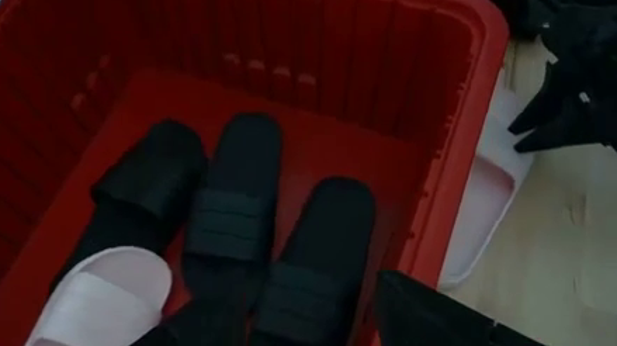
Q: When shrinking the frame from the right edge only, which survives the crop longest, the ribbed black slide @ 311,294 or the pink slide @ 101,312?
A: The pink slide
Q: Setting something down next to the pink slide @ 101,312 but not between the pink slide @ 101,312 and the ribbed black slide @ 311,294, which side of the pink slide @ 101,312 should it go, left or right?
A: Left
